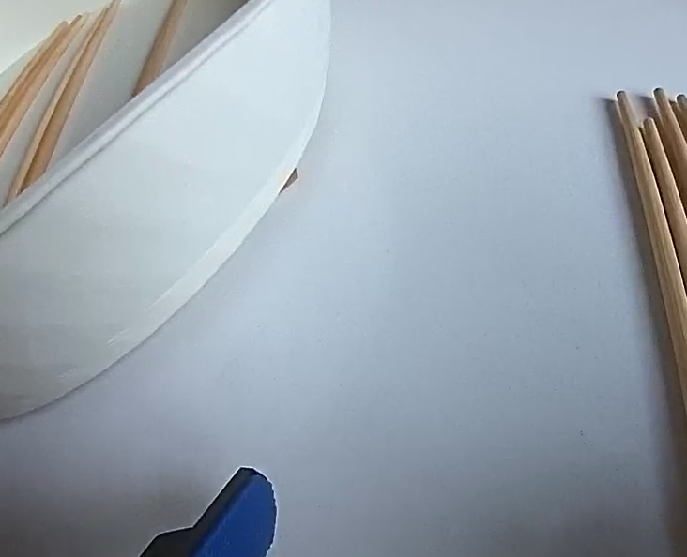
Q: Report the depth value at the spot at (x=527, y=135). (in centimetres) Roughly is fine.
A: Depth: 20 centimetres.
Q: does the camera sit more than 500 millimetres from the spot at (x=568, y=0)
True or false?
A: false
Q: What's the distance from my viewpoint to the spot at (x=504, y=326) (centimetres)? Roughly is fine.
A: The camera is 16 centimetres from the spot at (x=504, y=326).
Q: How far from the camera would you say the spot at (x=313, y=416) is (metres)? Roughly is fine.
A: Roughly 0.16 metres.
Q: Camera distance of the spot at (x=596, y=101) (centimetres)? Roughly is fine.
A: Around 20 centimetres.
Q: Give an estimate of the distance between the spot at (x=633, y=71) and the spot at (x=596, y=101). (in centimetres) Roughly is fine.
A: Around 3 centimetres.
